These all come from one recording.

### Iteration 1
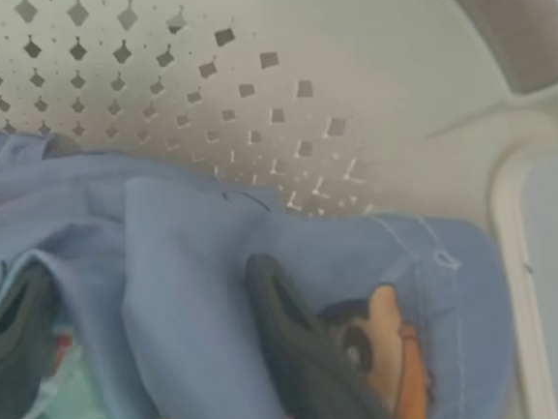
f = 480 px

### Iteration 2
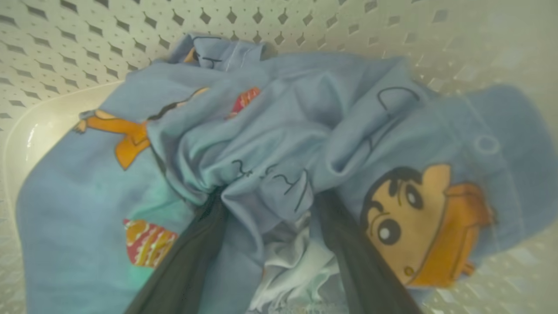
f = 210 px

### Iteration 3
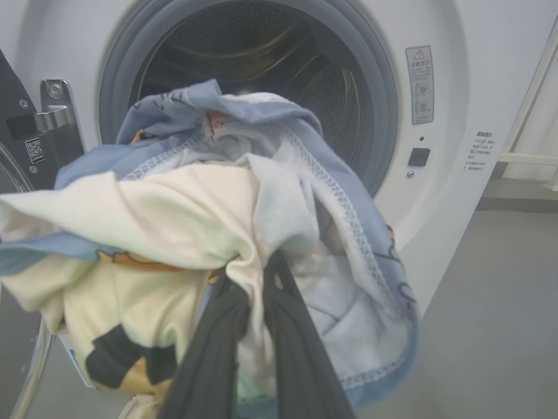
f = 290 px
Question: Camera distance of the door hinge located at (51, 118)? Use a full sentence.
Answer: The door hinge located at (51, 118) is at a depth of 24.9 centimetres.

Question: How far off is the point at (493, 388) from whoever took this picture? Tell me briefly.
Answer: The depth at the point at (493, 388) is 57.1 centimetres.

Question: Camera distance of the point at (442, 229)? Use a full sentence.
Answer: The point at (442, 229) has a depth from the camera of 39.3 centimetres.

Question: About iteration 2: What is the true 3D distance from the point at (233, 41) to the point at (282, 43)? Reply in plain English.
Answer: Straight-line distance, the point at (233, 41) to the point at (282, 43): 2.5 centimetres.

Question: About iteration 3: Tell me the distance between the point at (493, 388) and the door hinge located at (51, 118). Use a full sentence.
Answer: Between the point at (493, 388) and the door hinge located at (51, 118), the distance is 83.7 centimetres.

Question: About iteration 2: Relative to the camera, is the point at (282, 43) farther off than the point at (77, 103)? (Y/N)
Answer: N

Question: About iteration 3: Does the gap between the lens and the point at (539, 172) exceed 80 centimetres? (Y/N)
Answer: Y

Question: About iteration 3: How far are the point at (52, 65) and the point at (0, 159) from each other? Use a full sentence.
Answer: Between the point at (52, 65) and the point at (0, 159), the distance is 16.9 centimetres.

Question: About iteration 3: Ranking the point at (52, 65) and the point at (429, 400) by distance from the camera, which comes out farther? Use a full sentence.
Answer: Given the point at (52, 65) and the point at (429, 400), the farther one from the lens is the point at (429, 400).

